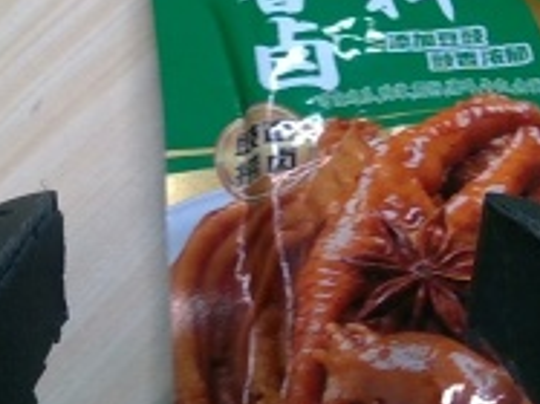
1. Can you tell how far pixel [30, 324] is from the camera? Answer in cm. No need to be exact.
I'd estimate 8 cm.
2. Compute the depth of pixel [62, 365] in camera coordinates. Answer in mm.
Estimated at 136 mm.
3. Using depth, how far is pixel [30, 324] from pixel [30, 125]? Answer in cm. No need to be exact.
Roughly 10 cm in a straight line.
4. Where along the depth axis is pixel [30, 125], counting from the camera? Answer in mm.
Its depth is about 166 mm.
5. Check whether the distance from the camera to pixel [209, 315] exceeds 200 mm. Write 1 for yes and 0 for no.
0
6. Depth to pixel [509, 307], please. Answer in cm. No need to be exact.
9 cm or so.
